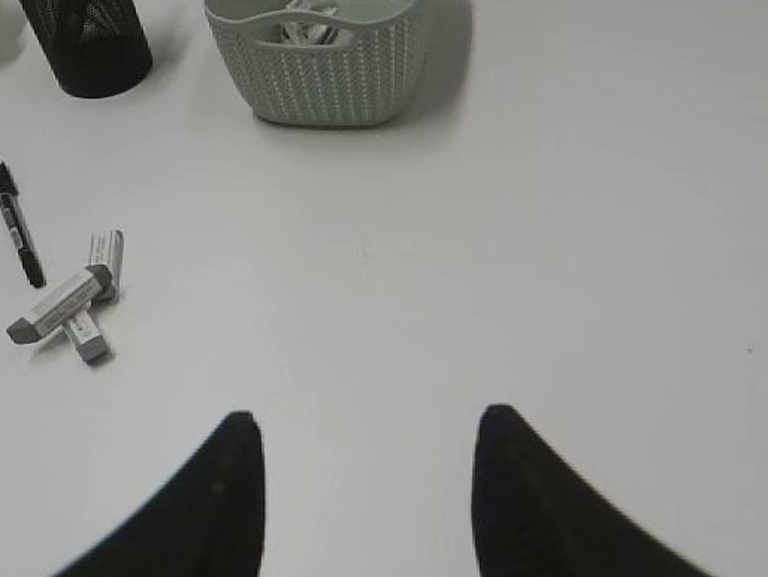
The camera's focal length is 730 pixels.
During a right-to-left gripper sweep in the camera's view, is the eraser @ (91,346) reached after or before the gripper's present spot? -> after
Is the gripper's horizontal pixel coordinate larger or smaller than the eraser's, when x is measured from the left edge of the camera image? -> larger
